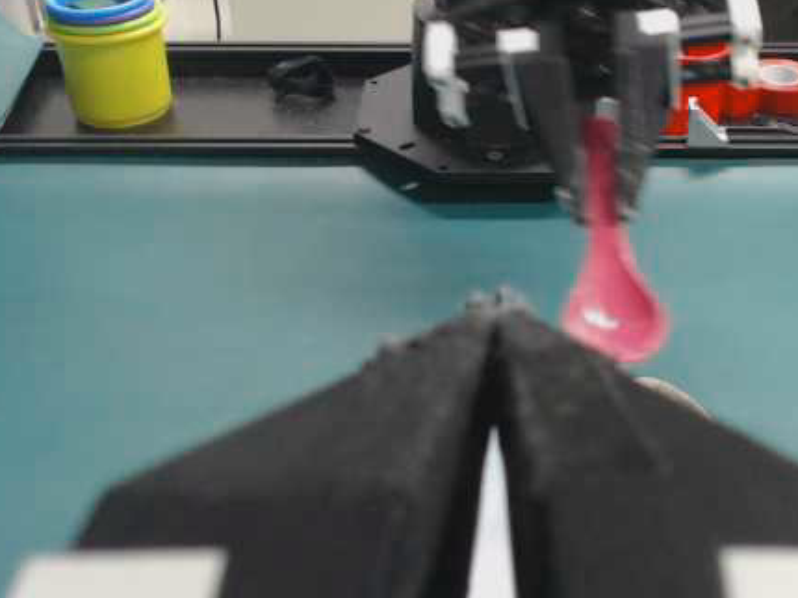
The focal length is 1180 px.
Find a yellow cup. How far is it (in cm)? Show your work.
Position in the image: (108, 52)
Opposite edges: (65, 79), (168, 63)
Apparent span = sqrt((168 - 65)^2 + (79 - 63)^2) = 104 px
Real span ≈ 6.9 cm
Depth = focal length * real span / apparent span = 1180 * 6.9 / 104 = 78.3 cm
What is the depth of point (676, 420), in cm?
7.9
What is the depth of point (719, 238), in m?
0.693
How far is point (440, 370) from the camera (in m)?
0.095
